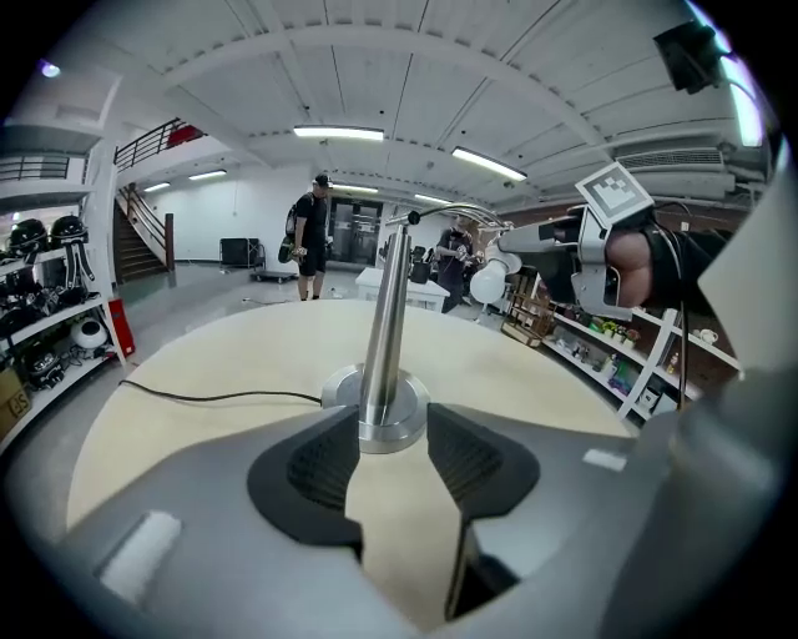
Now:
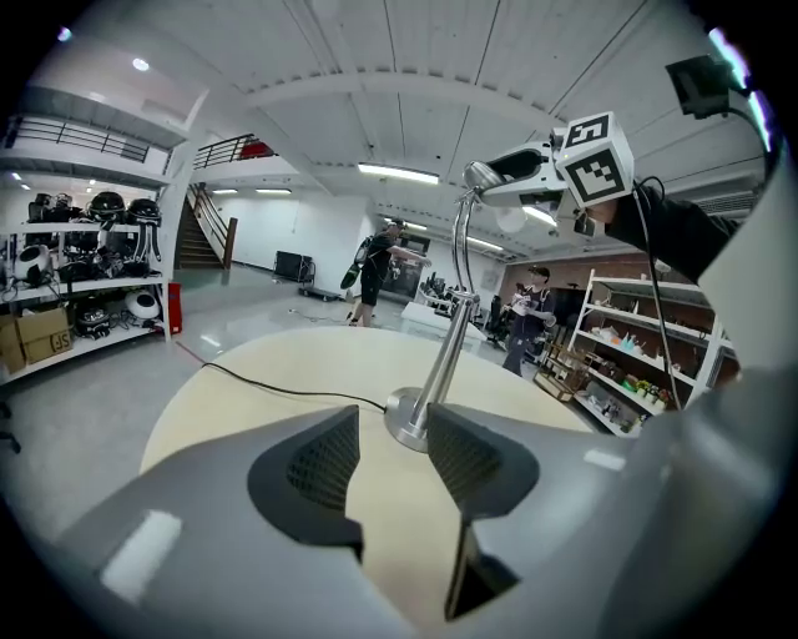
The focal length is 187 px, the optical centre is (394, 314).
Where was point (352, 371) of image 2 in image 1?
[286, 355]
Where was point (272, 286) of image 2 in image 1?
[221, 278]
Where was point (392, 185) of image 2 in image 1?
[334, 147]
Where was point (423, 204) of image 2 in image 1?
[370, 164]
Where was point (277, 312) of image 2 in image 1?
[230, 305]
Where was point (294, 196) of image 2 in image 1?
[231, 176]
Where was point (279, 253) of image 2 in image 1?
[224, 241]
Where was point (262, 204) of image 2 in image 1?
[198, 192]
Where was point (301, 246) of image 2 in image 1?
[245, 229]
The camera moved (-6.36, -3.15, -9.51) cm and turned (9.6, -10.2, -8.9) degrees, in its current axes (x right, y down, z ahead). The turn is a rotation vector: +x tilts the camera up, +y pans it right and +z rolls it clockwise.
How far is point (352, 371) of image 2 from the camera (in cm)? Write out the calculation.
In image 1: (286, 355)
Lens distortion: too large to triangulate
Depth ≈ 46.5 cm
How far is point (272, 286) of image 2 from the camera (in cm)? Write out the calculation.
In image 1: (221, 278)
Lens distortion: too large to triangulate
Depth ≈ 350.7 cm
